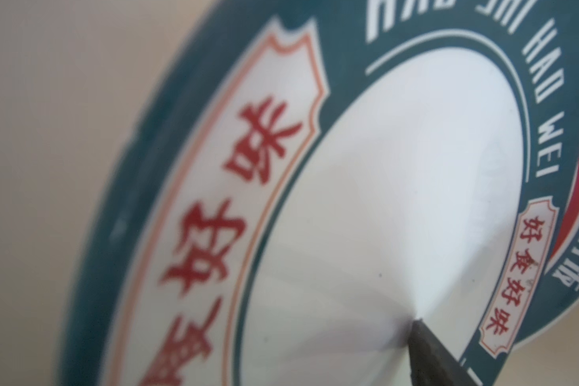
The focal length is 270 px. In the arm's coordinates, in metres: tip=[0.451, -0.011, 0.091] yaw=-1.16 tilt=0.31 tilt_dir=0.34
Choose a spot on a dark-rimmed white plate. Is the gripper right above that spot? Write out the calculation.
Dark-rimmed white plate: pixel (380, 197)
Where the gripper would land: (326, 335)
Offset right in the image ≈ 0.015 m
Offset up in the image ≈ 0.049 m
Image right, in the arm's axes = (cos(yaw), sin(yaw)) = (cos(-1.16), sin(-1.16)) = (0.399, -0.917)
Image up, in the arm's axes = (-sin(yaw), cos(yaw)) = (0.917, 0.399)
Move = offset right * image right + offset up * image up = 0.015 * (0.399, -0.917) + 0.049 * (0.917, 0.399) = (0.051, 0.006) m
Goal = tip + move = (0.451, -0.011) + (0.051, 0.006) = (0.502, -0.005) m
Distance to move = sqrt(0.051^2 + 0.006^2) = 0.051 m
Lined up (within 0.02 m)? 0.051 >= 0.02, so no
